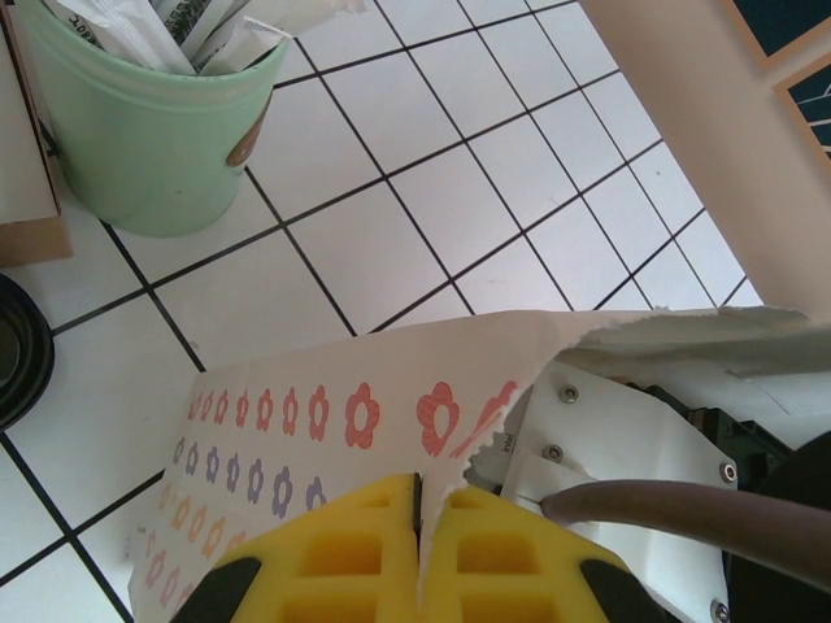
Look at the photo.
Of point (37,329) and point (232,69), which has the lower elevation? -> Point (37,329).
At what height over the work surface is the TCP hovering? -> Approximately 250 mm.
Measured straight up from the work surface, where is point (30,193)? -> Approximately 28 mm.
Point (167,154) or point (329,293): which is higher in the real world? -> Point (167,154).
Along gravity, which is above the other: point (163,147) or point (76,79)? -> Point (76,79).
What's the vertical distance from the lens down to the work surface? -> Approximately 338 mm.
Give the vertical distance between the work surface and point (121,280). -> Approximately 0 mm.
